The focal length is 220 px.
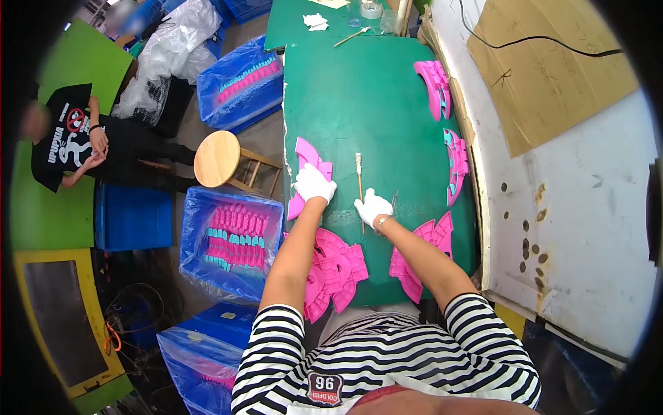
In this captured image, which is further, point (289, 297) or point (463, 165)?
point (463, 165)

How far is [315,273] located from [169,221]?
1.70 metres

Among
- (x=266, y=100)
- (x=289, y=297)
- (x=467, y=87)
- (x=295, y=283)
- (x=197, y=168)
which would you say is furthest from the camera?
(x=266, y=100)

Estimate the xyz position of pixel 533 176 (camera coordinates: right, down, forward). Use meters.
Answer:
(0.355, -0.064, 0.261)

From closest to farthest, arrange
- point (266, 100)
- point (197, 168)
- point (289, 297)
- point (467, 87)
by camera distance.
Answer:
point (289, 297) → point (467, 87) → point (197, 168) → point (266, 100)

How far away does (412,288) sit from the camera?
0.58 meters

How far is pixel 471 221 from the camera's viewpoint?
1.991 feet

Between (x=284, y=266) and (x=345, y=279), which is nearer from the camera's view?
(x=284, y=266)

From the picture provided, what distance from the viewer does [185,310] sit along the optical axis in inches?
57.79

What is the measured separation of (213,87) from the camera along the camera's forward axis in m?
1.21

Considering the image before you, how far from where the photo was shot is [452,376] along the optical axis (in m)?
0.17

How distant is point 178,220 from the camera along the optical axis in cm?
152.0

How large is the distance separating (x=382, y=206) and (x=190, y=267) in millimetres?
1242

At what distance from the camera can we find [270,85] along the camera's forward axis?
1.14 metres

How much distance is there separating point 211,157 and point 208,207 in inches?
18.79

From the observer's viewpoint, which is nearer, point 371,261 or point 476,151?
point 476,151

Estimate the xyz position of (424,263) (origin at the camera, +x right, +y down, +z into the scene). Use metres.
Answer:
(0.162, 0.096, 0.371)

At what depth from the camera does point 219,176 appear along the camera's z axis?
865 millimetres

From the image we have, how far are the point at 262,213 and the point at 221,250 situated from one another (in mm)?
422

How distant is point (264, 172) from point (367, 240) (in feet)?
3.64

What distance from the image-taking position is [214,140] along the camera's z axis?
0.89 meters

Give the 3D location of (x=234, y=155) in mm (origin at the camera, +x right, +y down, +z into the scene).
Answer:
(-467, -256, 869)

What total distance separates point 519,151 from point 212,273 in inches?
58.93
